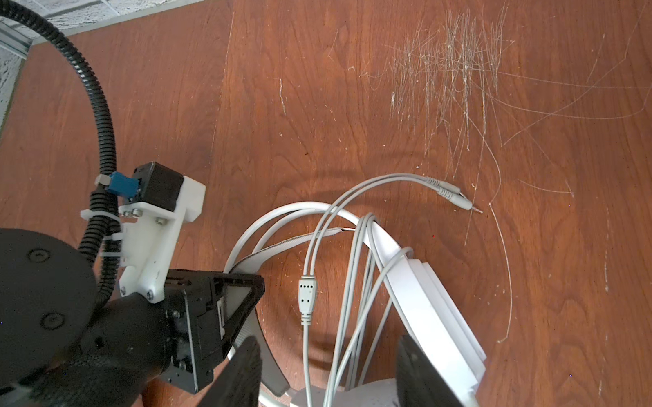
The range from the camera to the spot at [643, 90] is 24 cm.
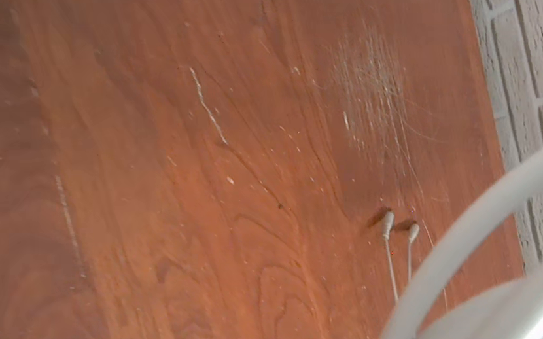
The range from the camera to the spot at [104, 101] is 30 cm.
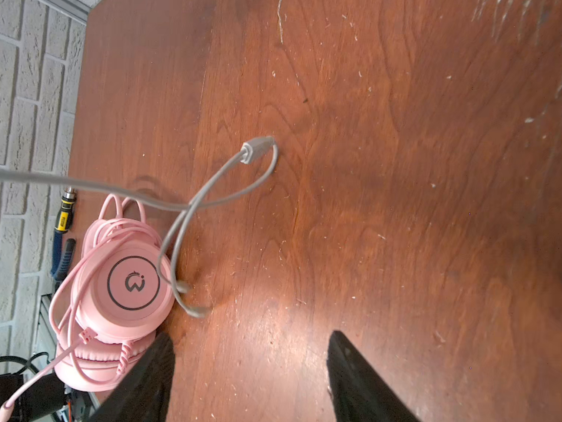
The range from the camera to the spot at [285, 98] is 22 cm.
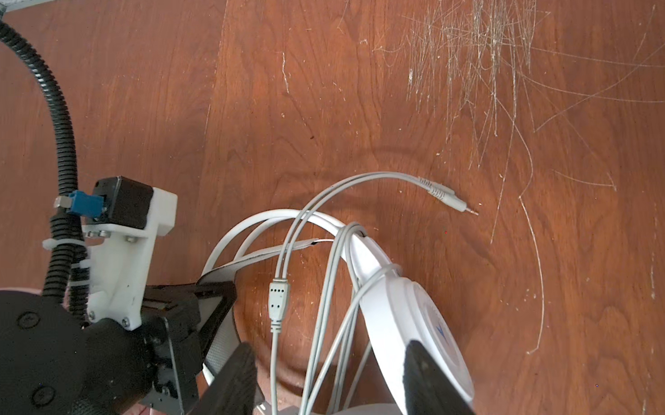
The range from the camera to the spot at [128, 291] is 20 cm.
